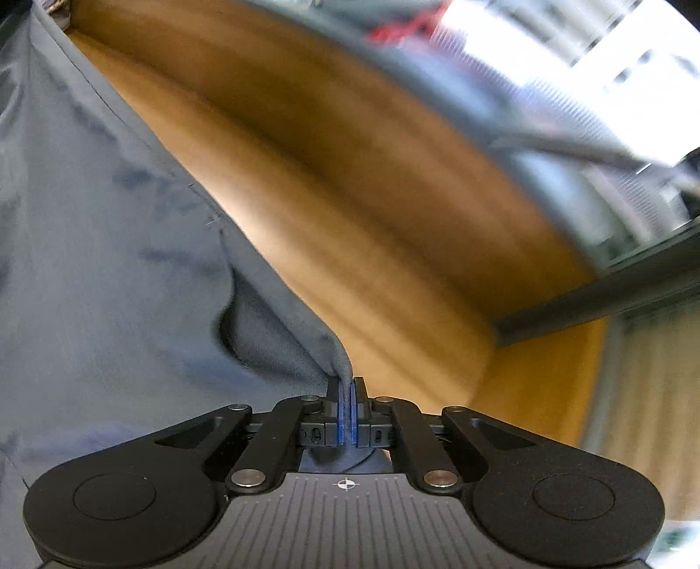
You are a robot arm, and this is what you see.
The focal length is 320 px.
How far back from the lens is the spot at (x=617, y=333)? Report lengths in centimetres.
about 14.0 cm
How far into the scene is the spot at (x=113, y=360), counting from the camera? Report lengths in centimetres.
about 15.8 cm
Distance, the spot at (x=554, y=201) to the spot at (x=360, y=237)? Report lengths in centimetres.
about 16.6 cm
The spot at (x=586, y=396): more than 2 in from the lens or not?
yes
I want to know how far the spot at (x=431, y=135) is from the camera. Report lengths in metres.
about 0.202 m
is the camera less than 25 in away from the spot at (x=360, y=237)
yes
